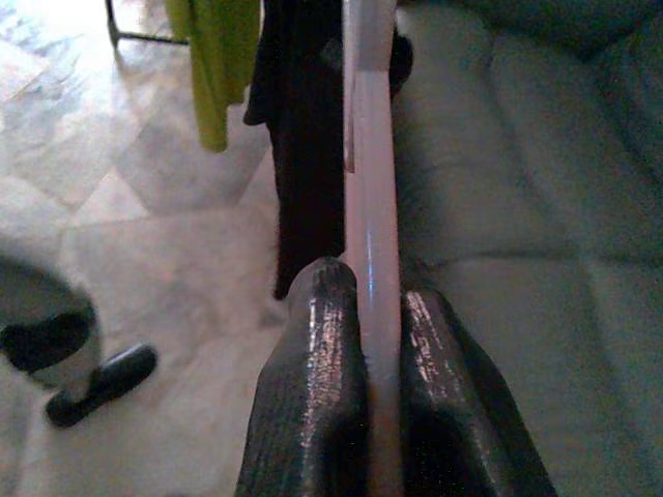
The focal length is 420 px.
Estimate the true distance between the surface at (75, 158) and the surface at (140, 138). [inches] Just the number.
6.0

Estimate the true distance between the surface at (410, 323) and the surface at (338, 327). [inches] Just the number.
0.5

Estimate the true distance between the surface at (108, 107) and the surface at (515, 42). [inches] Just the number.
37.7

